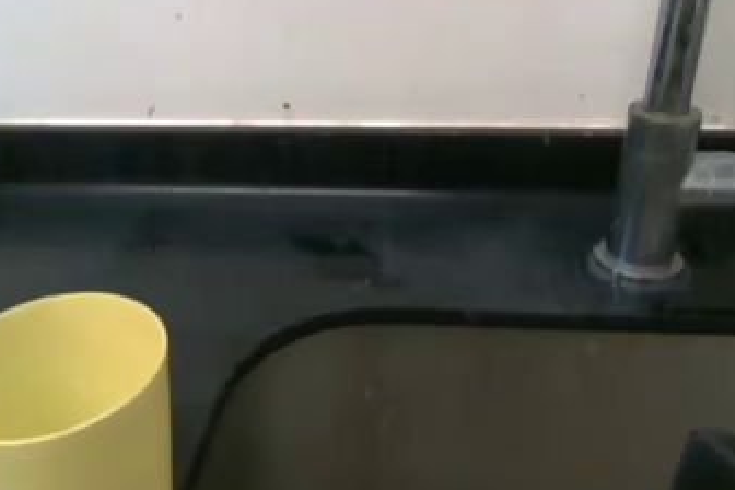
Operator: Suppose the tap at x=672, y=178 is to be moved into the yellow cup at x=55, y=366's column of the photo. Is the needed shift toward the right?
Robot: no
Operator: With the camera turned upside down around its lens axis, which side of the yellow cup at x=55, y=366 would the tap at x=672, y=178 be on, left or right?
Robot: left
